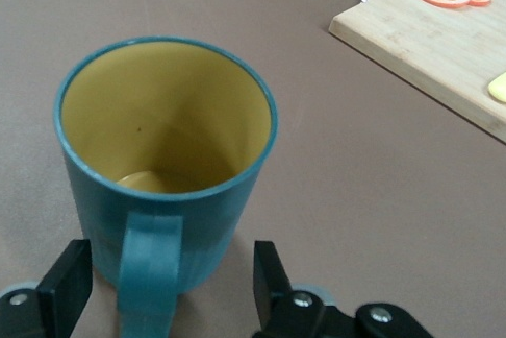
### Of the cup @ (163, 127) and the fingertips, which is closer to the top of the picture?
The cup @ (163, 127) is closer to the top edge than the fingertips.

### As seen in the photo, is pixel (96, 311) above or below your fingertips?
Pixel (96, 311) appears below the fingertips in the photo.

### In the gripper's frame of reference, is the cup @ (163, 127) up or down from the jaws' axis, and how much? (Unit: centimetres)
Move 5.3 centimetres up.

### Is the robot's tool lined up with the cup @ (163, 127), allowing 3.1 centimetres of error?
no

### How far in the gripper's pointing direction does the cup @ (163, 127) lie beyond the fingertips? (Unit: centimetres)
Roughly 5.8 centimetres ahead of the tips.

